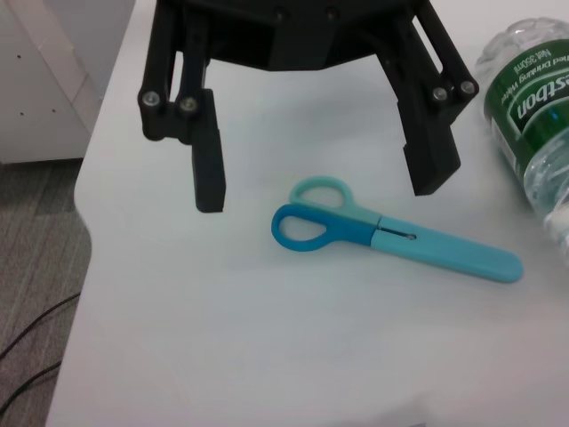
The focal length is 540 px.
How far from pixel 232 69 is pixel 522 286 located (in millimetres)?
252

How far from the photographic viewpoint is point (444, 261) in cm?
25.4

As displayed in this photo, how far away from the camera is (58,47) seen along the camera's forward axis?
1.346 metres

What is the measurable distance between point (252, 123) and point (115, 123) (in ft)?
0.331

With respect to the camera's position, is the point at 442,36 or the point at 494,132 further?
the point at 494,132

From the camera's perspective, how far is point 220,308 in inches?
10.41

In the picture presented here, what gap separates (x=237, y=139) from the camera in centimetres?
34.5

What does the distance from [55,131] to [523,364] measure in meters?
1.464

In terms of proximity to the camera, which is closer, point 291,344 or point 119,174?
point 291,344

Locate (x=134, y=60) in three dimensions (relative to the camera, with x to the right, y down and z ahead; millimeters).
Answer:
(-123, -122, 428)

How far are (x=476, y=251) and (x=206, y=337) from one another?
0.133 metres

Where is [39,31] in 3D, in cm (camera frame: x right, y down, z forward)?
(-59.0, -43.1, 127.9)

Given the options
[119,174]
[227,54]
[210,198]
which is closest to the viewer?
[210,198]

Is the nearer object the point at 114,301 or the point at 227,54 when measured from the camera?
the point at 227,54

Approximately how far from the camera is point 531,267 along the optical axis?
24.9cm

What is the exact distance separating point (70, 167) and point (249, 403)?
1.487 metres

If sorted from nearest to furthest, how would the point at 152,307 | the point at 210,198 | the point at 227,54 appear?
the point at 210,198, the point at 227,54, the point at 152,307

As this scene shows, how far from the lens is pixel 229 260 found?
283 mm

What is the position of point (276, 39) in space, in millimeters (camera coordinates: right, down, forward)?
(-5, -60, 186)

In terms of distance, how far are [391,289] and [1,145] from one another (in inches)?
60.38

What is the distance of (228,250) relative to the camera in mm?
287

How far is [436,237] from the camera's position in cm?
26.2

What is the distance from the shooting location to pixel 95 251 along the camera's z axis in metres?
0.304
